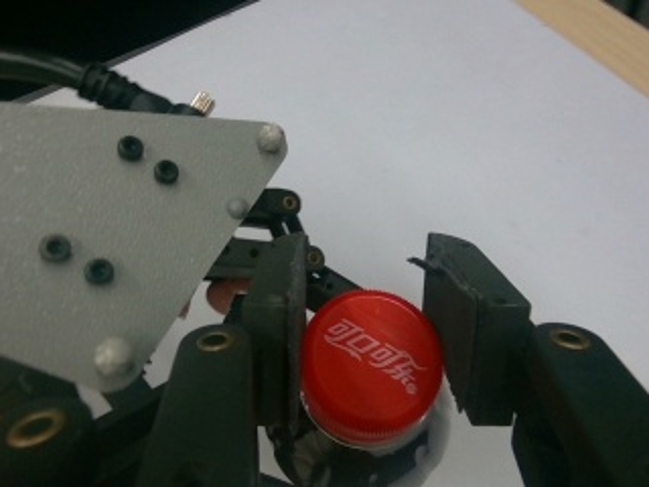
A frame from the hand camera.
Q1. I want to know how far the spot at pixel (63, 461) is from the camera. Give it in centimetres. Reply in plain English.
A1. The estimated depth of the spot at pixel (63, 461) from the camera is 5.1 cm.

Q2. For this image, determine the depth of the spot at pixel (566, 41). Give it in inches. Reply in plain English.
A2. Along the camera's viewing axis, the spot at pixel (566, 41) is 15.9 in out.

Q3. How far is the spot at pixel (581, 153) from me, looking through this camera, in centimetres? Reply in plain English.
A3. The camera is separated from the spot at pixel (581, 153) by 34.8 cm.

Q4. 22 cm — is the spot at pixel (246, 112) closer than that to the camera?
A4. no

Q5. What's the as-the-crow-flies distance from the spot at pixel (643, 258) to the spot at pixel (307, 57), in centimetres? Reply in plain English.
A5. Measured point to point, the spot at pixel (643, 258) and the spot at pixel (307, 57) are 32.1 cm apart.

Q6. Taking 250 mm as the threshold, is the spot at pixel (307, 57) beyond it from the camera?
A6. yes

